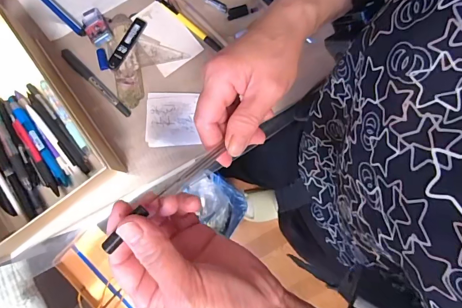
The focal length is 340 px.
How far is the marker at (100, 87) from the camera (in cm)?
49.0
